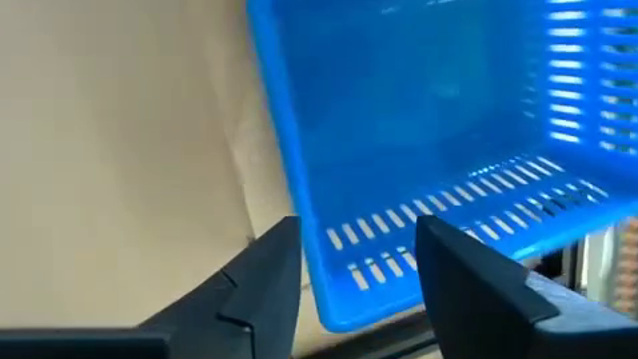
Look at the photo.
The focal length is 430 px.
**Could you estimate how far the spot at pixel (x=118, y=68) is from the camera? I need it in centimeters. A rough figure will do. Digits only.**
20

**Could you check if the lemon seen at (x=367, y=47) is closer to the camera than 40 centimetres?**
Not in this picture

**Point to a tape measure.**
Tape measure not found

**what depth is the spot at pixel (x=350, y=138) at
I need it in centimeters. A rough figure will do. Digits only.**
22

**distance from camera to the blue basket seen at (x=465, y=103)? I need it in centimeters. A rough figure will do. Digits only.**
23

